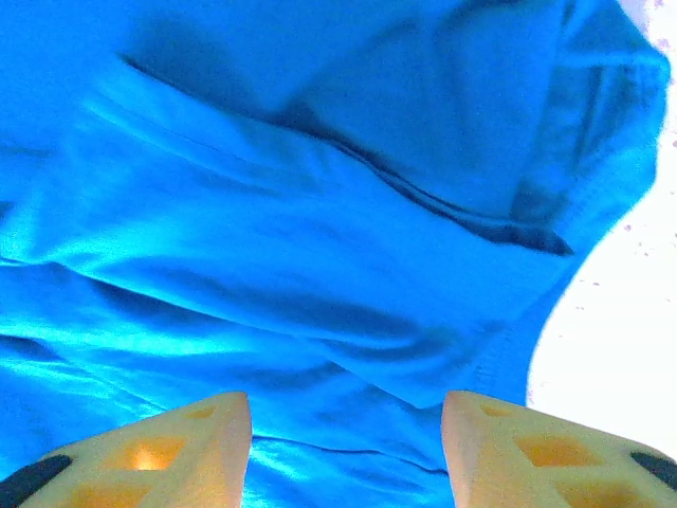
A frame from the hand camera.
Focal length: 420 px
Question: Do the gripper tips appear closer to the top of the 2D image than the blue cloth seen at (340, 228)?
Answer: No.

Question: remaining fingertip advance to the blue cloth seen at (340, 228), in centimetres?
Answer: 7.8 centimetres.

